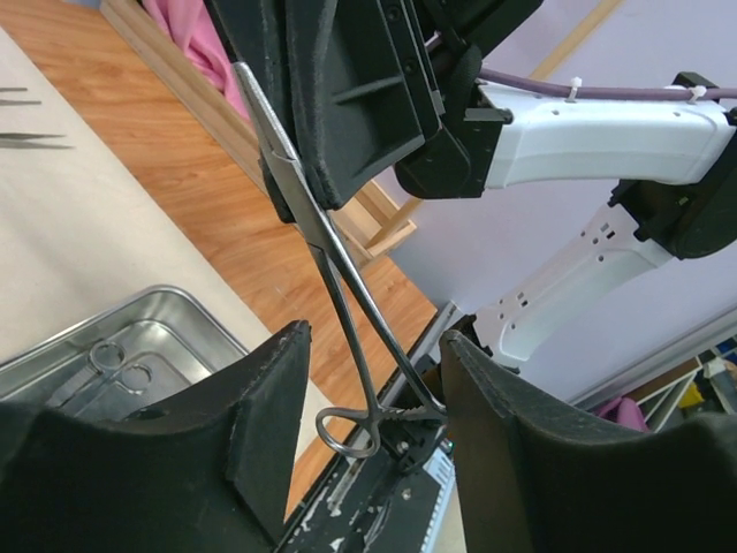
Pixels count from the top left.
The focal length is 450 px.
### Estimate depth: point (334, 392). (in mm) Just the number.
506

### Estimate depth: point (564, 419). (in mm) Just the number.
75

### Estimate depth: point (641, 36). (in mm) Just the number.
615

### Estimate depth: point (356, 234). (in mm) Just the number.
758

